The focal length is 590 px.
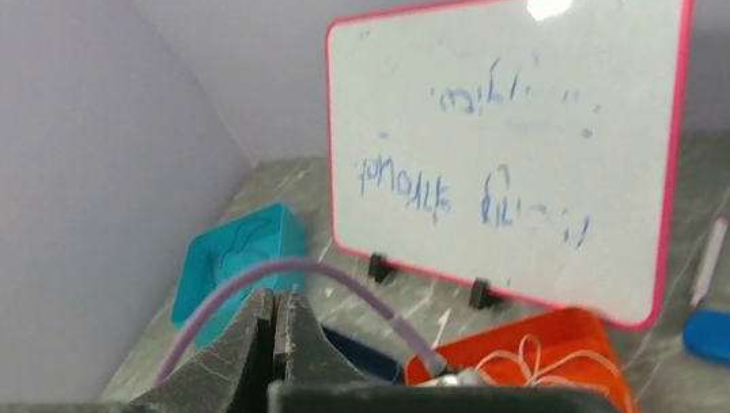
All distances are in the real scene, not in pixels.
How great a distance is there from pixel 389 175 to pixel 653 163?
0.29 meters

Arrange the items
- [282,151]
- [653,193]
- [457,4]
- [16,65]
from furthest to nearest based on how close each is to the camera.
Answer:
[282,151] > [16,65] > [457,4] > [653,193]

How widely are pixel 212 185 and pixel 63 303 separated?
1.123 ft

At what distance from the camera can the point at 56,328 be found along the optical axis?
819mm

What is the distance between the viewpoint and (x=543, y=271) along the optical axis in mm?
587

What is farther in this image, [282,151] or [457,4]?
[282,151]

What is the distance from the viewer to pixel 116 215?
0.90 metres

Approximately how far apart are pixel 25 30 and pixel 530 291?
74.5 centimetres

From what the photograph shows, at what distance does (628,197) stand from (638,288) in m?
0.08

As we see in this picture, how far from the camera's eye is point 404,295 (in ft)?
2.38

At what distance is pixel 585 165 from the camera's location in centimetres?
54.3

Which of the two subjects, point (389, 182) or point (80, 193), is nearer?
point (389, 182)

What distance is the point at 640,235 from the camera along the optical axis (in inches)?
20.36

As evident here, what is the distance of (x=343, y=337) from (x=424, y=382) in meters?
0.12

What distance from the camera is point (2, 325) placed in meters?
0.76

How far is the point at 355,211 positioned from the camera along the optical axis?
2.516ft

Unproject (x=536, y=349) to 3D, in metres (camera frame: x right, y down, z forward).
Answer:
(0.164, 0.139, 0.583)

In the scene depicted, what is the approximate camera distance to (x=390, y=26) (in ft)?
2.23

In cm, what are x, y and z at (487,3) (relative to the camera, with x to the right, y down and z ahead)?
(11.5, -19.4, 58.8)

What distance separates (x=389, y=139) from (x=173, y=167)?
462mm

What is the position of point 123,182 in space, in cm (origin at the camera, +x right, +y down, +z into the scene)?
(-38.9, -3.8, 91.4)

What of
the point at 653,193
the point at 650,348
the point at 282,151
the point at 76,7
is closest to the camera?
the point at 653,193

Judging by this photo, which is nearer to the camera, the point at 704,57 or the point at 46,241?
the point at 704,57
